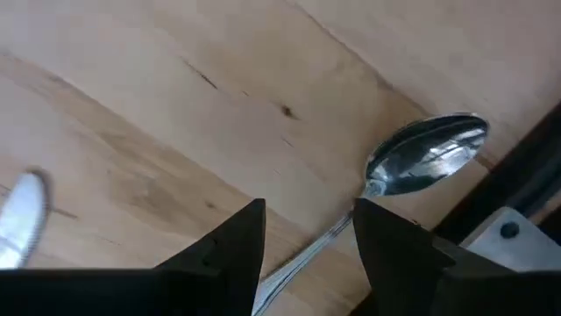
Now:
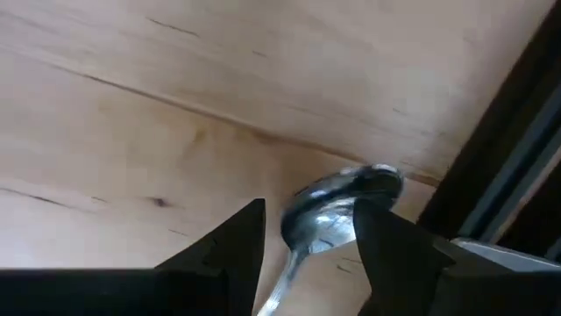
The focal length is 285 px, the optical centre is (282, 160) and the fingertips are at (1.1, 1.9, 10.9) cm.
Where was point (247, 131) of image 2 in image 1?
[373, 74]
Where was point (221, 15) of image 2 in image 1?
out of view
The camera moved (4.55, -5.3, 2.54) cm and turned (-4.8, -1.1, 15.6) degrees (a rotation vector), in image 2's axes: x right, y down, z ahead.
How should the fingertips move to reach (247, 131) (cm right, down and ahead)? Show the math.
Match in image 1: (373, 74)
Lens distortion: small
Without the rotation = (373, 74) rotated by (4.8, 1.1, -15.6) degrees = (351, 24)
Parallax in y = 24 − 131 = -107 px
Pixels from centre = 24 − 160 = -136 px
Depth = (focal length × move down − pixels from centre × move ahead) ÷ parallax = (285 × (-5.3) − (-136) × 2.54) ÷ (-107) = (-1510.5 − (-345.44)) ÷ (-107) = -1165.06 ÷ (-107) = 10.9 cm
Right of the camera = (x − centre x) × depth ÷ focal length = (247 − 282) × 10.9 ÷ 285 = -1.3 cm
Down from the camera = (y − centre y) × depth ÷ focal length = (131 − 160) × 10.9 ÷ 285 = -1.1 cm
From the fingertips = (right, down, depth) − fingertips = (-1.3, -1.1, 10.9) − (1.1, 1.9, 10.9) = (-2.4, -3.0, 0.0) cm
Is that point where the fingertips would close? no
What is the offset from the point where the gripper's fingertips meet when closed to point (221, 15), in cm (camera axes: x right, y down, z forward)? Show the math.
Match in image 1: out of view, so can't triangulate
Estimated depth ≈ 9.2 cm
Right of the camera = (x − centre x) × depth ÷ focal length = (221 − 282) × 9.2 ÷ 285 = -2.0 cm
Down from the camera = (y − centre y) × depth ÷ focal length = (15 − 160) × 9.2 ÷ 285 = -4.7 cm
From the fingertips = (right, down, depth) − fingertips = (-2.0, -4.7, 9.2) − (1.1, 1.9, 10.9) = (-3.1, -6.6, -1.7) cm
Is that point where the fingertips would close? no
